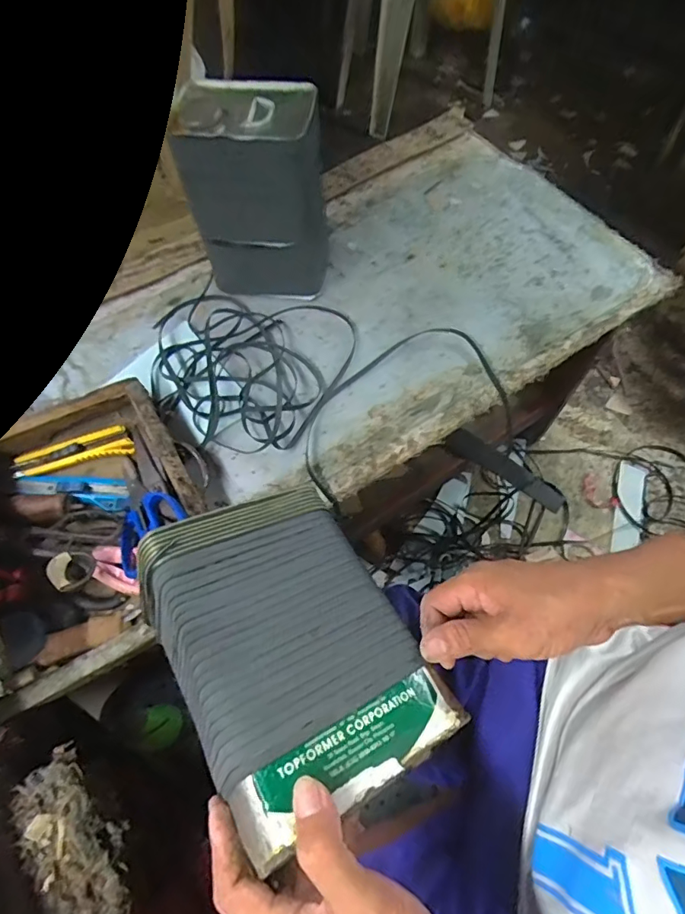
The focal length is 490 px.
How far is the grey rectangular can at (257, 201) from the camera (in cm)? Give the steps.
Edges: (247, 80), (247, 295)
Physical span across the view: about 28.3 cm
Span in the image = 295 - 80 = 215 px
Distance = focal length * physical span / span in the image = 490 * 28.3 / 215 = 64.5 cm
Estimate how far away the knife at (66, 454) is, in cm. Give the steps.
Edges: (11, 465), (132, 439)
Physical span across the view: about 14.6 cm
Span in the image = sqrt((132 - 11)^2 + (465 - 439)^2) = 124 px
Distance = focal length * physical span / span in the image = 490 * 14.6 / 124 = 57.7 cm
